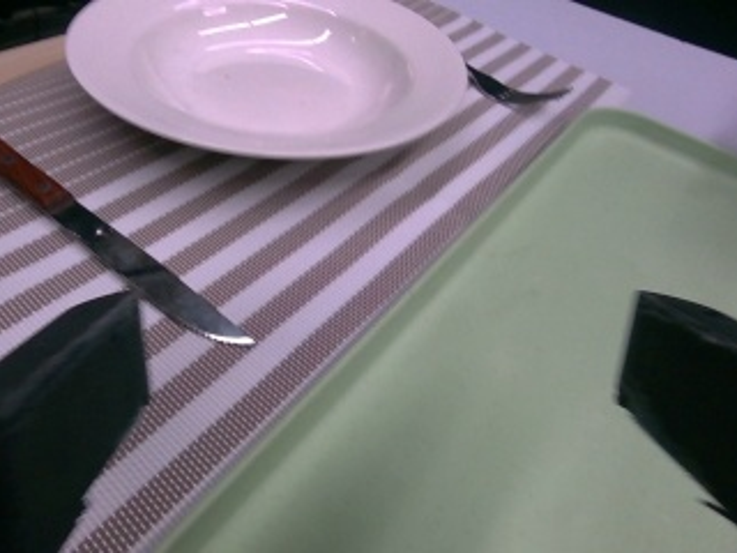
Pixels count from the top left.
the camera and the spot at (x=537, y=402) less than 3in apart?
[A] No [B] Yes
[A] No
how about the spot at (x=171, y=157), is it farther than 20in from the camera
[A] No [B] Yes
[A] No
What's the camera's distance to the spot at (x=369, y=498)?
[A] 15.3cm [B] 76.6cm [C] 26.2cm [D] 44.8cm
[A] 15.3cm
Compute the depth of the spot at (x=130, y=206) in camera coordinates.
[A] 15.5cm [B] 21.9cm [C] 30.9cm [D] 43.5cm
[B] 21.9cm
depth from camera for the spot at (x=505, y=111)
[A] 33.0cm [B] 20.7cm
[A] 33.0cm
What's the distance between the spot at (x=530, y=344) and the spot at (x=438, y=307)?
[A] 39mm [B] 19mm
[A] 39mm
